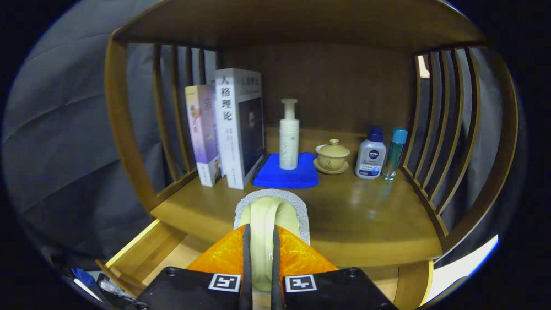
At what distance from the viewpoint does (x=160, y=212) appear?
0.276 m

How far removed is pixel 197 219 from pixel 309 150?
0.344 m

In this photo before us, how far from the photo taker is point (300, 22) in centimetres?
24.0

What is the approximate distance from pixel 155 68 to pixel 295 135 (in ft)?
1.083

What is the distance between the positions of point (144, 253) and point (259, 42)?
605 mm

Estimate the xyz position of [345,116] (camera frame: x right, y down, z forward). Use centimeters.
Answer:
(17.8, -11.2, 42.7)

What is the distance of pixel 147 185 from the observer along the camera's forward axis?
0.270 metres

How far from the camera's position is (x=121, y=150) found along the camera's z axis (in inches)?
8.26

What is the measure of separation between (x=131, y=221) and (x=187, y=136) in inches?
29.09

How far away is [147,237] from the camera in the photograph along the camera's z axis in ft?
0.784

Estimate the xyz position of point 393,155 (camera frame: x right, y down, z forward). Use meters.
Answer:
(0.267, 0.001, 0.347)

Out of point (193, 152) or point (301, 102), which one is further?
point (301, 102)

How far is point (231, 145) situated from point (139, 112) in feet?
2.153

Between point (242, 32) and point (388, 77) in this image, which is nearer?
point (242, 32)

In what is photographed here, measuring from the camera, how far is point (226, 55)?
0.435 m

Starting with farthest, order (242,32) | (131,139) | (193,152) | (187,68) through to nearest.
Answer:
(193,152) > (187,68) > (242,32) > (131,139)

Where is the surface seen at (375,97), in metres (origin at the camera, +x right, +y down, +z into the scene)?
(0.252, -0.163, 0.381)

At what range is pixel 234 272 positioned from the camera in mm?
69

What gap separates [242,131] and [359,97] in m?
0.301

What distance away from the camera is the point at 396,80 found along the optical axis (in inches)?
13.46

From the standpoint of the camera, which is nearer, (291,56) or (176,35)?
(176,35)

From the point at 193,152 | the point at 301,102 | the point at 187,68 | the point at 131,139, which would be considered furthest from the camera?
the point at 301,102

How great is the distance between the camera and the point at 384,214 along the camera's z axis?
264 millimetres
